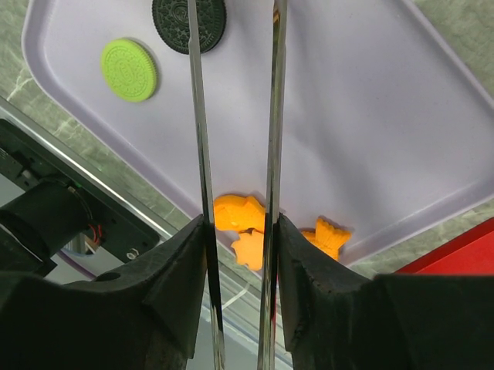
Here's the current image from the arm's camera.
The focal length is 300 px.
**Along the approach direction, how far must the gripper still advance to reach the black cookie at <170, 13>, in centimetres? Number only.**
11.5

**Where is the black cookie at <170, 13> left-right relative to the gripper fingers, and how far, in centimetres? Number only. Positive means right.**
-4.5

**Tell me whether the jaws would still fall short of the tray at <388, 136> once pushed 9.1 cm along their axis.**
no

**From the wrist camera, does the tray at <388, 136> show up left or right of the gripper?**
right

